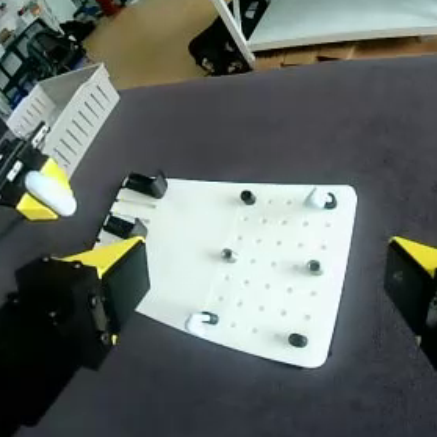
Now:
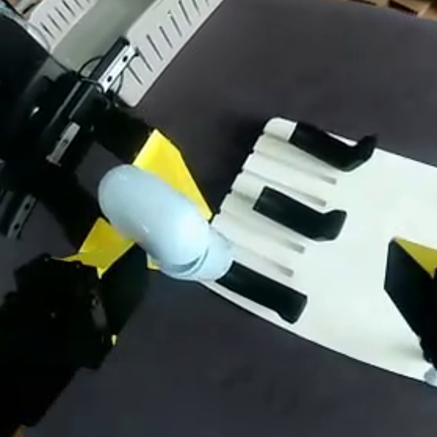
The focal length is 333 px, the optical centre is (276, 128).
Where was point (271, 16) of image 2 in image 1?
[141, 108]
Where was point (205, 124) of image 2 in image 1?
[99, 191]
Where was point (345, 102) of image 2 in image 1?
[172, 155]
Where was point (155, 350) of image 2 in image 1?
hidden
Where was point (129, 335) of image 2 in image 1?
hidden
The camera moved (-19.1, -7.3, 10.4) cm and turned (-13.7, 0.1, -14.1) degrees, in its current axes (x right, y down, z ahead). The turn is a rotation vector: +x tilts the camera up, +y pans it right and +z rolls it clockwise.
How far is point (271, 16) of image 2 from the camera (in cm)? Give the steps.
Match in image 1: (141, 108)
Lens distortion: too large to triangulate
Depth by eye ~ 39.1 cm
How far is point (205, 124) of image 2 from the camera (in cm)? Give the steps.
Match in image 1: (99, 191)
Lens distortion: too large to triangulate
Depth by eye ~ 32.5 cm
